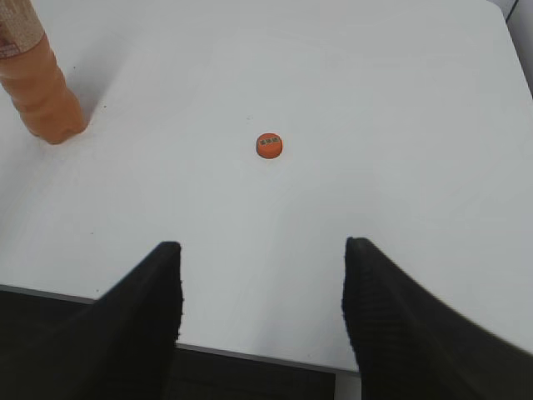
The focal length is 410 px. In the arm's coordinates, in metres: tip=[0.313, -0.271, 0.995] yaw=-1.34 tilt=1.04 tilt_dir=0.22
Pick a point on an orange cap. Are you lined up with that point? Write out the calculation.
Orange cap: pixel (269, 146)
Spot straight below the gripper: (257, 394)
Gap right in the picture ≈ 0.015 m
Gap up in the picture ≈ 0.238 m
Picture right, in the arm's axes = (cos(yaw), sin(yaw)) = (cos(-1.34), sin(-1.34)) = (0.229, -0.973)
Picture up, in the arm's axes = (-sin(yaw), cos(yaw)) = (0.973, 0.229)
Move = gap right × picture right + gap up × picture up = 0.015 × (0.229, -0.973) + 0.238 × (0.973, 0.229) = (0.235, 0.040) m
Target = tip + move = (0.313, -0.271) + (0.235, 0.040) = (0.548, -0.231) m
Distance to move = √(0.235² + 0.040²) = 0.238 m
Lined up (within 0.02 m)? 0.238 ≥ 0.02, so no
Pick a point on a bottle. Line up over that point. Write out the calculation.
Bottle: pixel (32, 78)
Spot straight below the gripper: (257, 394)
Gap right in the picture ≈ -0.211 m
Gap up in the picture ≈ 0.263 m
Picture right, in the arm's axes = (cos(yaw), sin(yaw)) = (cos(-1.34), sin(-1.34)) = (0.229, -0.973)
Picture up, in the arm's axes = (-sin(yaw), cos(yaw)) = (0.973, 0.229)
Move = gap right × picture right + gap up × picture up = -0.211 × (0.229, -0.973) + 0.263 × (0.973, 0.229) = (0.208, 0.266) m
Target = tip + move = (0.313, -0.271) + (0.208, 0.266) = (0.521, -0.005) m
Distance to move = √(0.208² + 0.266²) = 0.338 m
Lined up before moving (within 0.02 m)? 0.338 ≥ 0.02, so no
